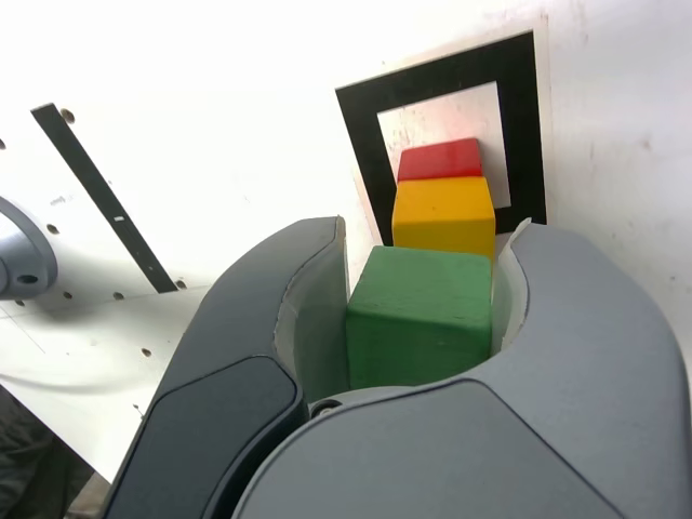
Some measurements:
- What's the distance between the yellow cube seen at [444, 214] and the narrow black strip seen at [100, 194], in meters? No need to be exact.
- 0.24 meters
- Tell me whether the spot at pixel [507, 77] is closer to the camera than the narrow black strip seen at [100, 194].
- Yes
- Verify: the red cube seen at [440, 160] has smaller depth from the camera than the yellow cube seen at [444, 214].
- No
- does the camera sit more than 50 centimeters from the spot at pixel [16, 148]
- No
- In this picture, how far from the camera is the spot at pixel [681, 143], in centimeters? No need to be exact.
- 21 centimeters
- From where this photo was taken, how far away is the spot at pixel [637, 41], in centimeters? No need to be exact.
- 19 centimeters
